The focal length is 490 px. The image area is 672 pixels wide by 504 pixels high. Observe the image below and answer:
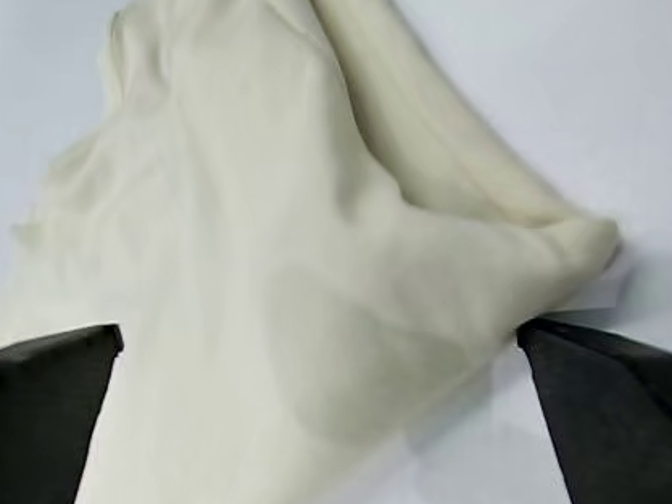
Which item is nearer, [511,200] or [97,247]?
[511,200]

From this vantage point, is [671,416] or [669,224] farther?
[669,224]

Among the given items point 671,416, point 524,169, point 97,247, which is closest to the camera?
point 671,416

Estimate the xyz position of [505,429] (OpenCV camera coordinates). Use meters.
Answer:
(0.036, 0.037, 0.097)

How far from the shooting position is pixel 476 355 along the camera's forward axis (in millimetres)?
99

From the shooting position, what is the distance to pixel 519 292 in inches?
3.60

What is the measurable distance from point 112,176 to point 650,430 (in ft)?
0.973

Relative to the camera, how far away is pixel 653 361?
0.197 ft

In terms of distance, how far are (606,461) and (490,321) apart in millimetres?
35

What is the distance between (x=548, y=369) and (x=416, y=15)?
10.7 centimetres

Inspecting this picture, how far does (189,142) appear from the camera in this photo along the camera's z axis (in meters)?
0.229

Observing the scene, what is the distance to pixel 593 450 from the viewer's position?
0.068 m

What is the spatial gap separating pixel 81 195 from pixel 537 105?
29.5 centimetres

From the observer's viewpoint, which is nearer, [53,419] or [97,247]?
[53,419]

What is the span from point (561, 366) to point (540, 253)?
0.076 ft

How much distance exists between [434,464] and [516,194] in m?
0.063

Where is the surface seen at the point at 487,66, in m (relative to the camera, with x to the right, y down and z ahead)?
(0.036, -0.043, 0.122)

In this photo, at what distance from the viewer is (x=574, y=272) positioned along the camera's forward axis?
8.8cm

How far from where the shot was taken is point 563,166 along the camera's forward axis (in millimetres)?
101

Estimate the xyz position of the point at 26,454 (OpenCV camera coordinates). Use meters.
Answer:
(-0.045, 0.029, 0.069)

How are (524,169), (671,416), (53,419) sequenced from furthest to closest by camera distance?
(524,169) → (53,419) → (671,416)

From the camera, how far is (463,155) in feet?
0.378

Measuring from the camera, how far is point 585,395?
7.1 centimetres
